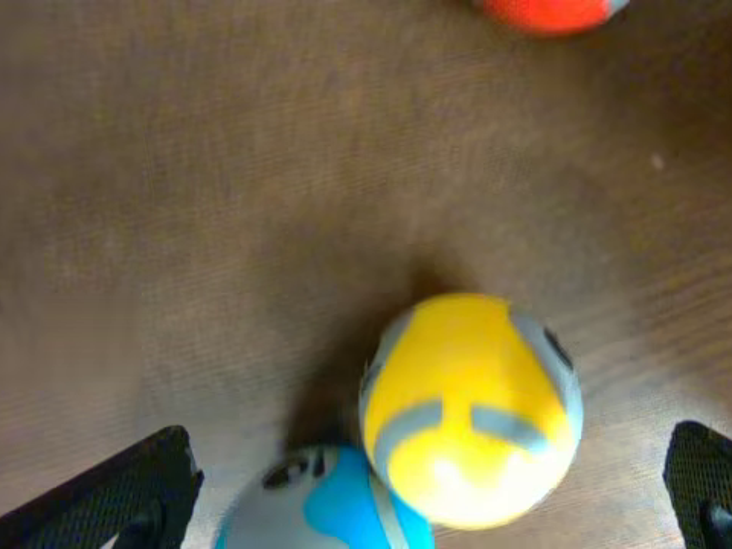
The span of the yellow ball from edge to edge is 0.06m.
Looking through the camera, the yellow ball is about 0.11m away.
